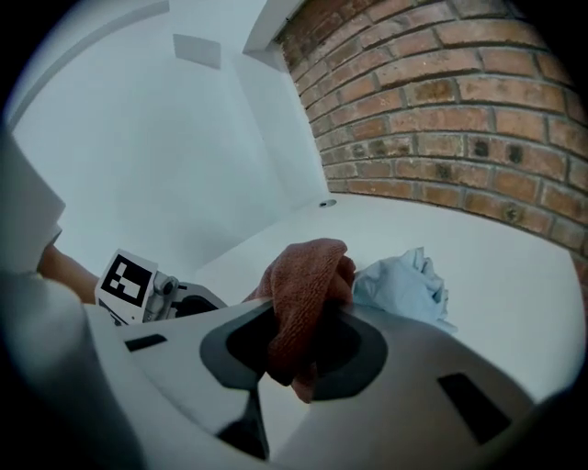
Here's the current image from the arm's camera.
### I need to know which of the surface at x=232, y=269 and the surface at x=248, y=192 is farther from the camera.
The surface at x=248, y=192

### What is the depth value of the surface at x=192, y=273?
19.1 in

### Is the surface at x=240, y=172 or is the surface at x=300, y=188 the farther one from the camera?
The surface at x=300, y=188

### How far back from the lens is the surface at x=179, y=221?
17.0 in

